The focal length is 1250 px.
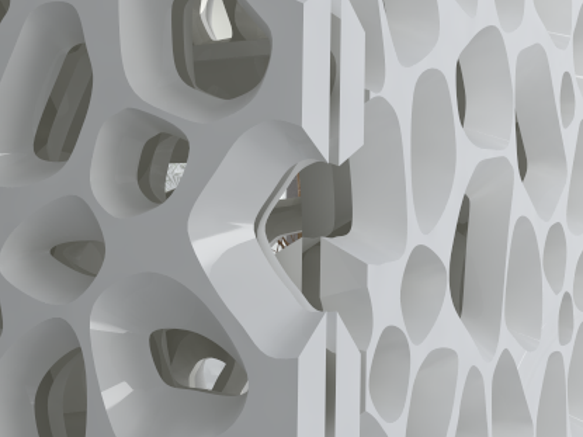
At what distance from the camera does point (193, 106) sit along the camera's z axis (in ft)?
3.75

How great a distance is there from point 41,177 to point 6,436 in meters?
0.25

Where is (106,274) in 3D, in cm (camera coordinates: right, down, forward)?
(-17, 5, 115)

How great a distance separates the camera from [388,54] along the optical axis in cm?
121

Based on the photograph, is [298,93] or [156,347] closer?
[298,93]

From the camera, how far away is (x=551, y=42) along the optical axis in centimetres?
168

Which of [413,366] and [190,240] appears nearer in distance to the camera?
[190,240]

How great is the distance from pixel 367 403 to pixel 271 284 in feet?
0.50

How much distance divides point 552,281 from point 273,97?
0.77 meters

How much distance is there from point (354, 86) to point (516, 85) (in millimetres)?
582

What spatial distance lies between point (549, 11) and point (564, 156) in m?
0.21

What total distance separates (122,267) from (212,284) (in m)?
0.10

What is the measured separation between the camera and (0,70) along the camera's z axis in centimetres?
123

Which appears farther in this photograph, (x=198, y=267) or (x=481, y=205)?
(x=481, y=205)

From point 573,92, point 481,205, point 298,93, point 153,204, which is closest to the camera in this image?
point 298,93

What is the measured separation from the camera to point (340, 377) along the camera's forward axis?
1113mm

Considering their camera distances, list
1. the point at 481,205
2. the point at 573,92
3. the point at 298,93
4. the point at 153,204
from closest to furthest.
the point at 298,93 < the point at 153,204 < the point at 481,205 < the point at 573,92

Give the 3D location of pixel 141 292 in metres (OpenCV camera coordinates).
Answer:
(-0.14, 0.07, 1.15)

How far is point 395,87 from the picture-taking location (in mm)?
1226

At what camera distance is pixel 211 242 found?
111cm

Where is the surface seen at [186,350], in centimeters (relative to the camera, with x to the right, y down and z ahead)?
(-21, 26, 248)

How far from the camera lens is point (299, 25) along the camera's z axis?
3.50 feet

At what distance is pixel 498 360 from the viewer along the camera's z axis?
1.47 metres
